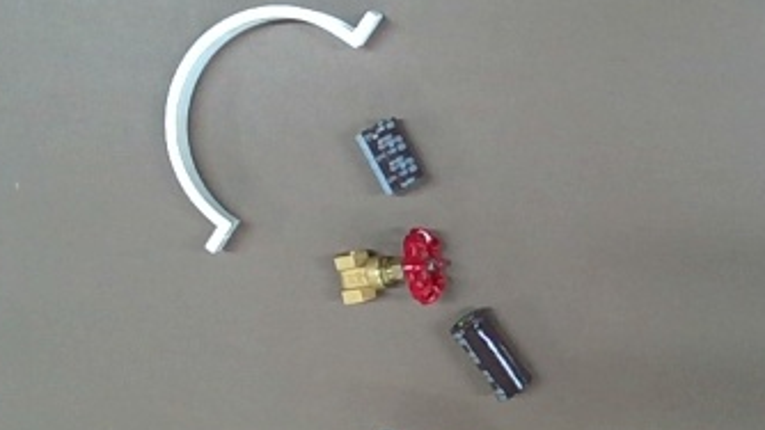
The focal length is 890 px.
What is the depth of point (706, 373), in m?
0.633
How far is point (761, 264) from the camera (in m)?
0.619
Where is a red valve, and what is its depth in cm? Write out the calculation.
Location: (424, 261)
Edge pixels: (426, 229), (426, 303)
Size in the image = 303 − 229 = 74 px
Physical size ≈ 4.9 cm
Depth = focal length × physical size / size in the image = 890 × 4.9 / 74 = 58.9 cm
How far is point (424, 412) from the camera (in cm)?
64.8
